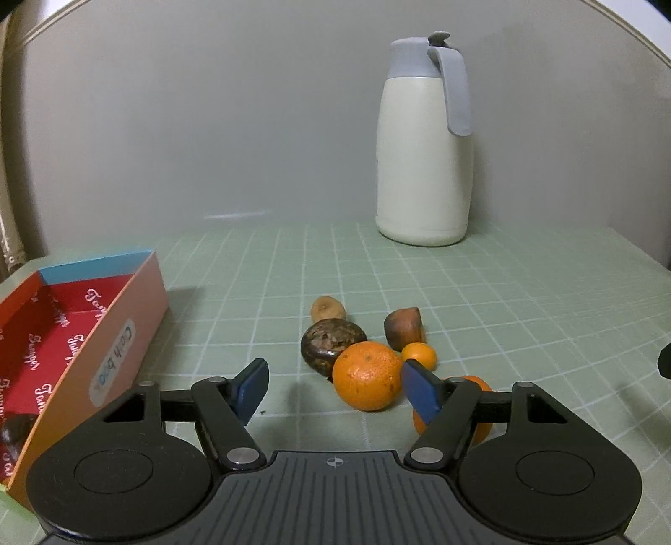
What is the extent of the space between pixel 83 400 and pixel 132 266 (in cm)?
16.0

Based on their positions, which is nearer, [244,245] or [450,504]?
[450,504]

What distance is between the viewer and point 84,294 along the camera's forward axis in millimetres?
251

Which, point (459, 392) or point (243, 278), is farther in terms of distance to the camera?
point (243, 278)

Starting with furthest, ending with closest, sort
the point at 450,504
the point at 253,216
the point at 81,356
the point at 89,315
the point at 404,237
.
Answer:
the point at 253,216 → the point at 404,237 → the point at 89,315 → the point at 81,356 → the point at 450,504

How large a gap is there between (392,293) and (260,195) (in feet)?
0.964

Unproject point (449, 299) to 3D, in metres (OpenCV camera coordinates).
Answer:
(0.105, 0.010, 0.274)

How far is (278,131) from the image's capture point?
42.7 centimetres

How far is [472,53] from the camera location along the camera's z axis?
0.362 m

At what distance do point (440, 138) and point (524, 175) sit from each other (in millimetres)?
269

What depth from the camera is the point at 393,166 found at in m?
0.351

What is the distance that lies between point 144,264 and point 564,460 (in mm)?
275

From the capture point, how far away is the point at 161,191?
458 mm

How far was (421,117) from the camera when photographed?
0.303 m

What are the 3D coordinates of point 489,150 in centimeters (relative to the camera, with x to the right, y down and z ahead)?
(25.9, -23.1, 44.2)

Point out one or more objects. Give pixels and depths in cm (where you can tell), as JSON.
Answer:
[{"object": "small orange", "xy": [420, 355]}, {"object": "open box", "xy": [126, 331], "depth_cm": 18.2}, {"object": "large orange", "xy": [368, 376], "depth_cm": 15.3}, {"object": "small tan fruit", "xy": [327, 309], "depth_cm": 22.7}, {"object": "bench", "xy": [524, 302], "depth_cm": 26.3}, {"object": "dark mottled brown fruit", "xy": [329, 346], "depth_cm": 19.0}]

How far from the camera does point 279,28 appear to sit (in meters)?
0.346

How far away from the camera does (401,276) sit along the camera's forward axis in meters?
0.316
